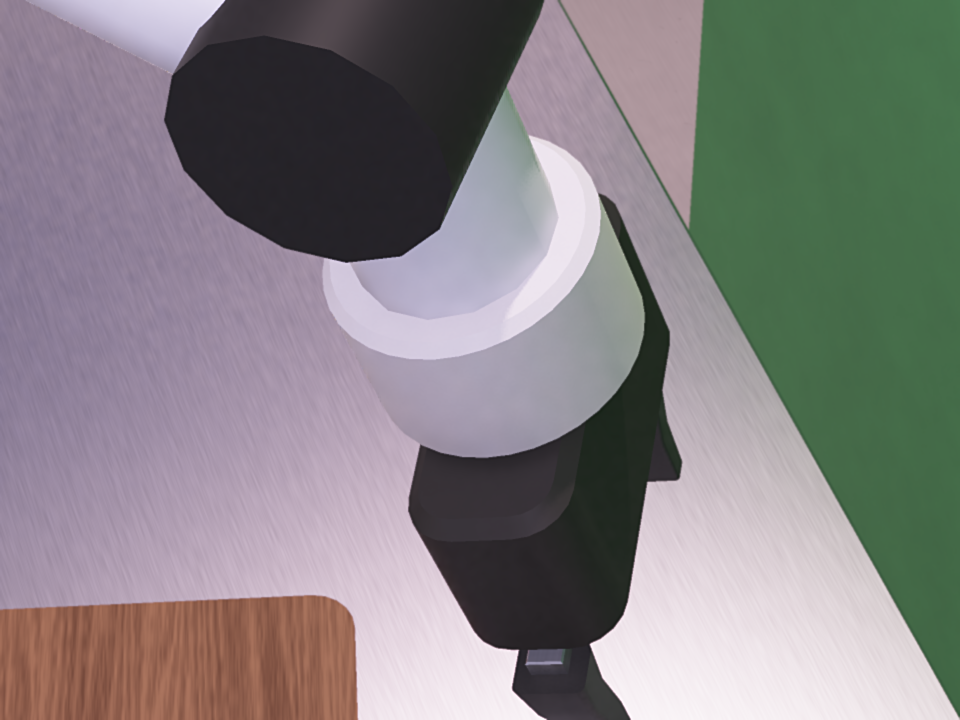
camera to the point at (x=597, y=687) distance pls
Its depth is about 32.6 inches.
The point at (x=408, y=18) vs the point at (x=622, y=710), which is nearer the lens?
The point at (x=408, y=18) sits closer.
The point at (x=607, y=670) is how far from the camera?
39.8 inches from the camera.
